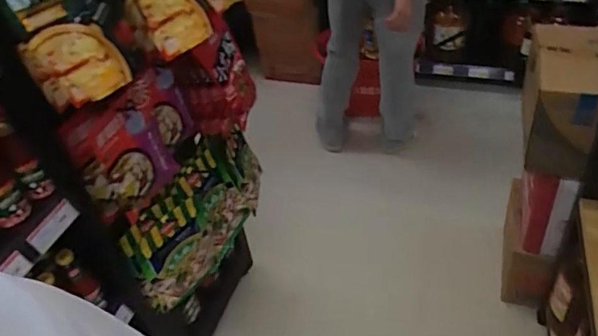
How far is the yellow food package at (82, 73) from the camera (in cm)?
80.3
